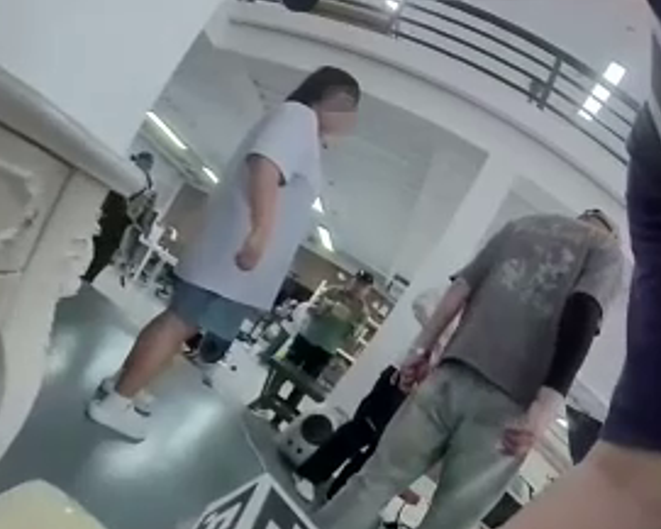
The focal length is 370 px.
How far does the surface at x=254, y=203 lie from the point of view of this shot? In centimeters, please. Roughly 115.0 centimeters.
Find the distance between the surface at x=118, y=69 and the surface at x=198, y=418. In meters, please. Roughly 1.717 meters.
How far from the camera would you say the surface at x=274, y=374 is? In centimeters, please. Roughly 297.9 centimeters.
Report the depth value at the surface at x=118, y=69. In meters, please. Roughly 0.751 meters.
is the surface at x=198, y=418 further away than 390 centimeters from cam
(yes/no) No.
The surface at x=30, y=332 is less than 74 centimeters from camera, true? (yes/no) Yes.
